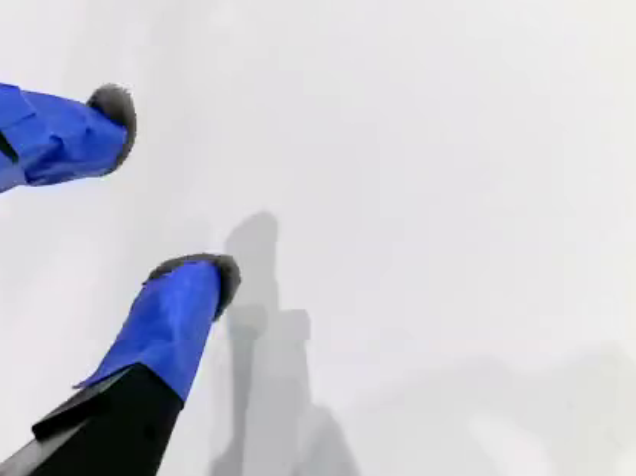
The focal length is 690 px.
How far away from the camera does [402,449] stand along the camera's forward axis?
0.145m

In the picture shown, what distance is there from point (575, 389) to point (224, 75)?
12.8 cm

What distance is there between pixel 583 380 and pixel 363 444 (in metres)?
0.048

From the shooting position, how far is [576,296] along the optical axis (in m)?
0.128

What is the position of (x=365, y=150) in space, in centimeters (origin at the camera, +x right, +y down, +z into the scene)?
(1.1, -2.1, 16.3)

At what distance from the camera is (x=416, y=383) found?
145mm

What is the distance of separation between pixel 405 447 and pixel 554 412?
0.103ft

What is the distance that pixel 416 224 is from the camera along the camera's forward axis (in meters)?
0.151

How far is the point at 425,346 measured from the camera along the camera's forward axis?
14.5cm

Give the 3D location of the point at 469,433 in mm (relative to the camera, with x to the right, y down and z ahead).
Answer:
(28, 37, 137)

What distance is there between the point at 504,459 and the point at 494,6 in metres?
0.090

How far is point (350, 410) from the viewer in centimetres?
15.4

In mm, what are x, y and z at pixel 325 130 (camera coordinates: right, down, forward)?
(2, -27, 172)

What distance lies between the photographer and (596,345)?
0.125 metres

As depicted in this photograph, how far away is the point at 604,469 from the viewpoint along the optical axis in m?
0.121

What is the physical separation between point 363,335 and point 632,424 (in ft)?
0.179

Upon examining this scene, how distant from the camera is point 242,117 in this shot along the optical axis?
19.3 centimetres
